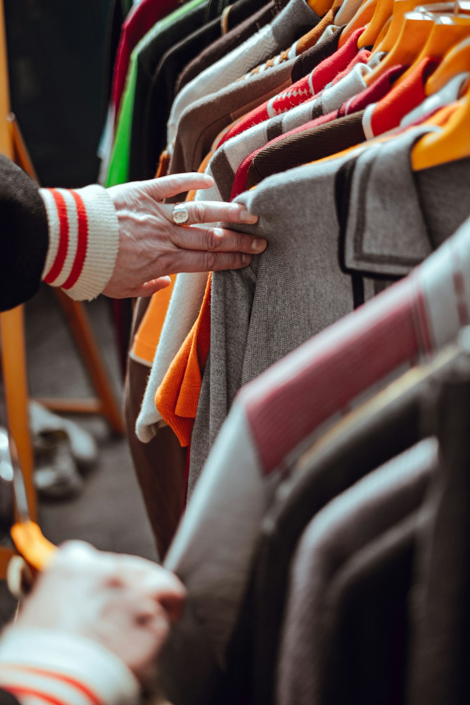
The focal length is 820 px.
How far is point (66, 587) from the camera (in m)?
0.40
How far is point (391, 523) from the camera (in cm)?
39.0
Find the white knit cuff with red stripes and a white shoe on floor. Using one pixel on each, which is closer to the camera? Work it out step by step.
White knit cuff with red stripes: at (80, 239), depth: about 60.7 cm
White shoe on floor: at (67, 427), depth: about 144.8 cm
Depths: 60.7 < 144.8
Answer: white knit cuff with red stripes
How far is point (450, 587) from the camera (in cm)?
39.2
